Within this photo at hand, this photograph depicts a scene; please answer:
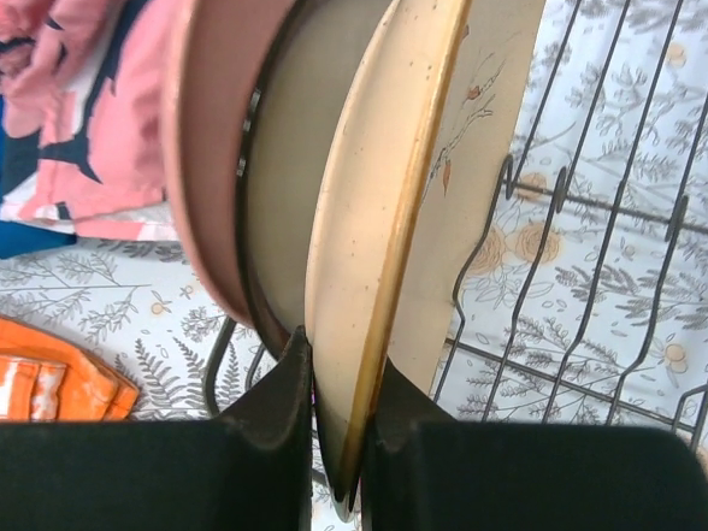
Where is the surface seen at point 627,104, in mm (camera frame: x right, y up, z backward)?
(184, 109, -321)

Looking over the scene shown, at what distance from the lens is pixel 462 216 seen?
22.6 centimetres

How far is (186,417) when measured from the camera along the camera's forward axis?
12.76 inches

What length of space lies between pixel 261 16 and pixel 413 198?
100 millimetres

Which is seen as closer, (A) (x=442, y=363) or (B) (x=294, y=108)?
(B) (x=294, y=108)

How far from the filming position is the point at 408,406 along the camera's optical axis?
0.084 m

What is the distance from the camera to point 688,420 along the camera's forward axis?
0.280 meters

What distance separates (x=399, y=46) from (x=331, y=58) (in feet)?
0.324

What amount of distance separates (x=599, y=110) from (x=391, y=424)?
32.3cm

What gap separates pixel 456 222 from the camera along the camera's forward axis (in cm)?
22.1

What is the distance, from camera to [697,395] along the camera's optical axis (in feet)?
0.926

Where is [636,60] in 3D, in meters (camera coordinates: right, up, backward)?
(0.193, 0.140, -0.326)

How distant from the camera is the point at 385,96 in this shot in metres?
0.079

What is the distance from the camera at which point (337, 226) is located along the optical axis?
88mm

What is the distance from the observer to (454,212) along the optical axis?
214 mm

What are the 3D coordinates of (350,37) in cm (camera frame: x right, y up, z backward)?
(-0.1, 8.2, -17.2)

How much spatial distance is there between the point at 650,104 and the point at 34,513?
0.384 meters

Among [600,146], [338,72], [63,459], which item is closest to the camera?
[63,459]

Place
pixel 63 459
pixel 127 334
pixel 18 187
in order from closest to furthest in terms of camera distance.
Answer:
pixel 63 459 → pixel 18 187 → pixel 127 334

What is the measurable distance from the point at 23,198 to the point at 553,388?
0.348 m

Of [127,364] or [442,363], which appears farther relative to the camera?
[127,364]

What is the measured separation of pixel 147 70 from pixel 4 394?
22.6 centimetres

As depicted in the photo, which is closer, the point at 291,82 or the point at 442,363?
the point at 291,82
